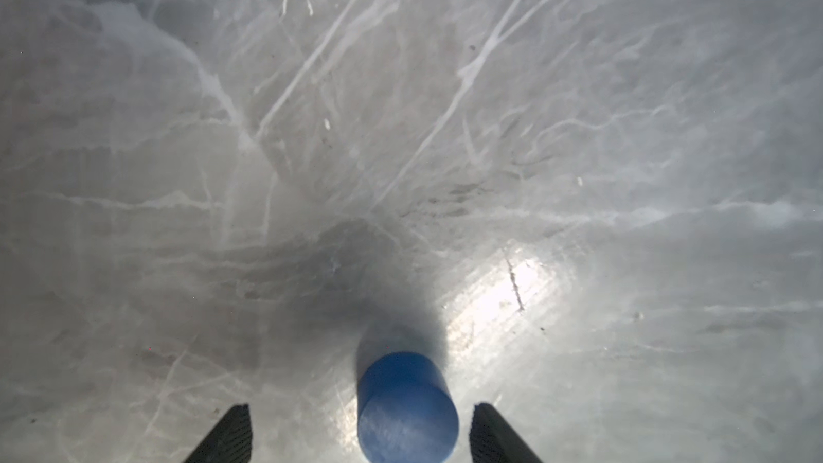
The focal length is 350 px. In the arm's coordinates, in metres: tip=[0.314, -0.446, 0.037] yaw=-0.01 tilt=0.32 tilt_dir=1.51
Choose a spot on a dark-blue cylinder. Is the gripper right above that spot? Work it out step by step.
Dark-blue cylinder: at (407, 422)
Going straight down, the gripper lands at: (358, 413)
Offset right in the image: about 0.014 m
Offset up in the image: about -0.002 m
Image right, in the arm's axes = (cos(yaw), sin(yaw)) = (cos(-0.01), sin(-0.01)) = (1.000, -0.010)
Image up, in the arm's axes = (-sin(yaw), cos(yaw)) = (0.010, 1.000)
Move = offset right * image right + offset up * image up = 0.014 * (1.000, -0.010) + (-0.002) * (0.010, 1.000) = (0.014, -0.002) m
Target = tip + move = (0.314, -0.446) + (0.014, -0.002) = (0.328, -0.448) m
Distance to move = sqrt(0.014^2 + (-0.002)^2) = 0.014 m
Lined up (within 0.02 m)? 0.014 < 0.02, so yes
